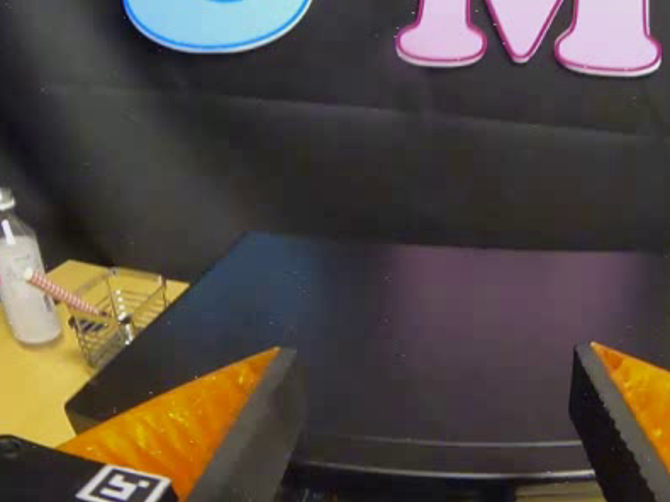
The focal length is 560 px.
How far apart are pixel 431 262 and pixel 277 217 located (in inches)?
17.20

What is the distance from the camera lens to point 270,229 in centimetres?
76.7

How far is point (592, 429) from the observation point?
0.120 metres

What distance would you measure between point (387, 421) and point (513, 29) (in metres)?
0.606

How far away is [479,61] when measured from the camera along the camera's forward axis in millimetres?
644

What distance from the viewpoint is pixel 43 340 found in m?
0.553

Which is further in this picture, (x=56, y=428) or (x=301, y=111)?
(x=301, y=111)

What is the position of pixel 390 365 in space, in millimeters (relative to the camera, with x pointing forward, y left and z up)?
(247, -23, -60)

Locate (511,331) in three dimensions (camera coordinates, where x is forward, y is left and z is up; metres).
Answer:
(0.267, -0.085, -0.049)

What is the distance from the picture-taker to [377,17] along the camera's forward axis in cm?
63.4

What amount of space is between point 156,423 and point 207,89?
0.656 meters

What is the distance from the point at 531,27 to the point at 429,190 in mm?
280

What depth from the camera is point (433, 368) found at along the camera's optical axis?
24.3cm

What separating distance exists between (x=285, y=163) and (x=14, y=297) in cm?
39.9

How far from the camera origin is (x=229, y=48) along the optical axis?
667 millimetres

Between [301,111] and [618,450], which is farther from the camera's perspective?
[301,111]

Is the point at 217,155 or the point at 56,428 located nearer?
the point at 56,428

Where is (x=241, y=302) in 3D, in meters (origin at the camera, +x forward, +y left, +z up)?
(0.301, 0.051, -0.034)

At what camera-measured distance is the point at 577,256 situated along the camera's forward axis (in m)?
0.342

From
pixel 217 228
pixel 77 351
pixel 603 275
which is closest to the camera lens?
pixel 603 275

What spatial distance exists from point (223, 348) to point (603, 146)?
61.8 centimetres

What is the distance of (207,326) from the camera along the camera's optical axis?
275 mm

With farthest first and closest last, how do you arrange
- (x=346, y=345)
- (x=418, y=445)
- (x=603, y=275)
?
(x=603, y=275)
(x=346, y=345)
(x=418, y=445)
